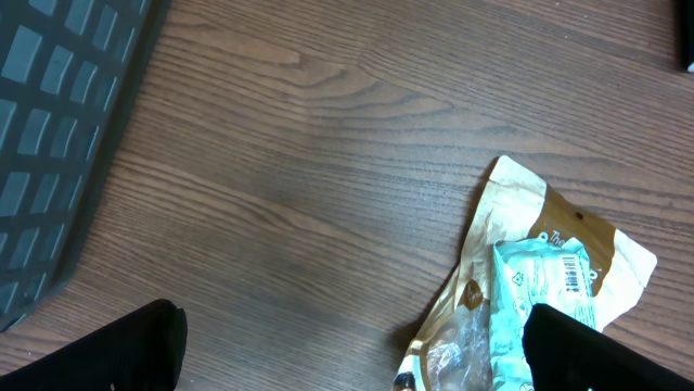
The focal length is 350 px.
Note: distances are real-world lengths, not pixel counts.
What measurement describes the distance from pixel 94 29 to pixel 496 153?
0.292 meters

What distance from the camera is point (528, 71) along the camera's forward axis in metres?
0.288

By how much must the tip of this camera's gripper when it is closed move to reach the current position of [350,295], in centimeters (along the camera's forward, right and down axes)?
(19.4, 0.2, 4.8)

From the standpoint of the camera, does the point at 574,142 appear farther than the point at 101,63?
Yes

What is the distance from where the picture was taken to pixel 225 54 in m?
0.293

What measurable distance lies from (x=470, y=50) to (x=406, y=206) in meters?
0.139

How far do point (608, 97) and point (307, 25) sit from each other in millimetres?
256

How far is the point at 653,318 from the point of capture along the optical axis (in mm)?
284

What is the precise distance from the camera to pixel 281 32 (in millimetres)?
292

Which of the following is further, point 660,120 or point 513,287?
point 660,120

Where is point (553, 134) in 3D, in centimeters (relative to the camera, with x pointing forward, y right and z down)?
(28.7, 16.8, -5.1)

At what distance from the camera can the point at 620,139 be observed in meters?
0.286

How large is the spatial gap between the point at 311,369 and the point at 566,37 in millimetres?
345

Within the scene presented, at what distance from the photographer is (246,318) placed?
291 millimetres

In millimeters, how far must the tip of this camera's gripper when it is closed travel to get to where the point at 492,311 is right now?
188

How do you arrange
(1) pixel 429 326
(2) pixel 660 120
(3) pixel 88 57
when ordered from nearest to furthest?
(3) pixel 88 57 < (1) pixel 429 326 < (2) pixel 660 120

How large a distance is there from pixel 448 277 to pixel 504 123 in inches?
5.30

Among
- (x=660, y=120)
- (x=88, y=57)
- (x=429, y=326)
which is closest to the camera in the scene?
(x=88, y=57)

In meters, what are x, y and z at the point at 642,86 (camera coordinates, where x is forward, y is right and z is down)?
(0.286, 0.241, -0.090)

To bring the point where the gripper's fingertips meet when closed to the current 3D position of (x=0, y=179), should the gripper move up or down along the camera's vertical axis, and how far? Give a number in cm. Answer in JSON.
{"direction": "up", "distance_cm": 4.3}

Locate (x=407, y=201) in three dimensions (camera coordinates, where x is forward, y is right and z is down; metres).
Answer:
(0.289, 0.048, 0.004)

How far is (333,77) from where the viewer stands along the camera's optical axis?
0.291 meters

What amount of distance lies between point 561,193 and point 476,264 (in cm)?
9.5

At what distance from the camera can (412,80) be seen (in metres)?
0.290

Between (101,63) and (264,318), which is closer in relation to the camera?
(101,63)

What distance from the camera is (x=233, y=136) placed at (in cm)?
29.2

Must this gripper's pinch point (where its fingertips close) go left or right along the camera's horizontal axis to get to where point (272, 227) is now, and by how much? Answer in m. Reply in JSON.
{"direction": "left", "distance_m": 0.062}
